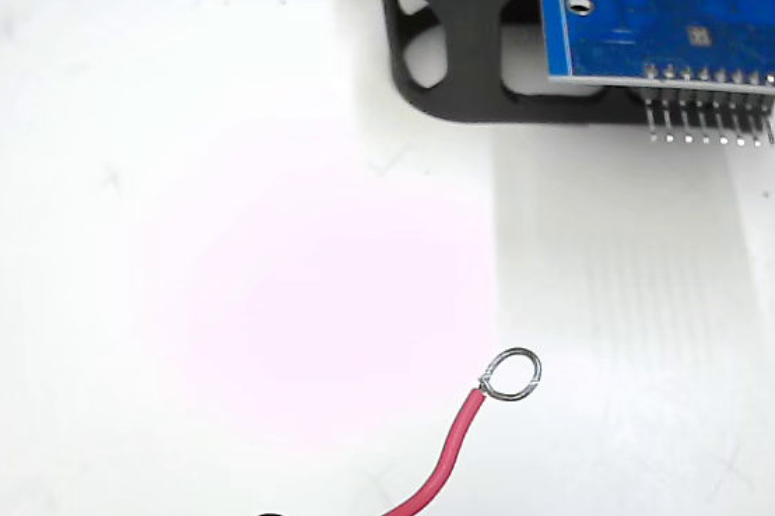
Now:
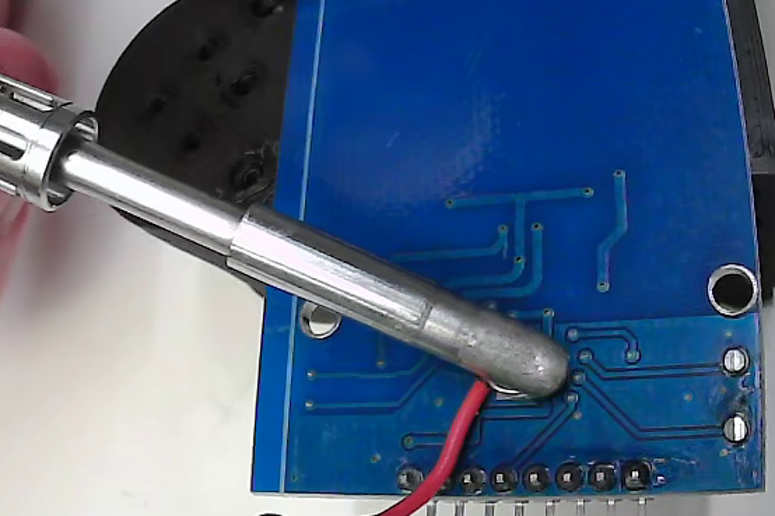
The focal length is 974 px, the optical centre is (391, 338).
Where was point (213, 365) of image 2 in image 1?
[381, 138]
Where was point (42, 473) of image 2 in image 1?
[199, 212]
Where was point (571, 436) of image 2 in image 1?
[750, 63]
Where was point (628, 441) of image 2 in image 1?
out of view
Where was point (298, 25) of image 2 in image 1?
out of view
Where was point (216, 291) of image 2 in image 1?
[380, 97]
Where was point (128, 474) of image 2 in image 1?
[297, 207]
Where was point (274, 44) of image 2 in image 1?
out of view
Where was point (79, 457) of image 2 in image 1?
[243, 198]
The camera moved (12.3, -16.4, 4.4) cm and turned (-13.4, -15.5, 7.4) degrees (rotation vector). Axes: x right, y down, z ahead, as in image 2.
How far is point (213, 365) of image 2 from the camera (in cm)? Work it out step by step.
In image 1: (381, 138)
Lens distortion: small
Without the rotation = (381, 138) rotated by (13.4, 15.5, -7.4) degrees = (616, -143)
Parallax in y = -143 - 365 = -508 px
Pixels from centre = -143 - 338 = -481 px
Depth = (focal length * move down - pixels from centre * move ahead) / parallax = (974 * (-16.4) - (-481) * 4.4) / (-508) = (-15973.6 - (-2116.4)) / (-508) = -13857.2 / (-508) = 27.3 cm
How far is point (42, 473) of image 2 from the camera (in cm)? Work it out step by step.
In image 1: (199, 212)
Lens distortion: too large to triangulate
Depth ~ 28.6 cm
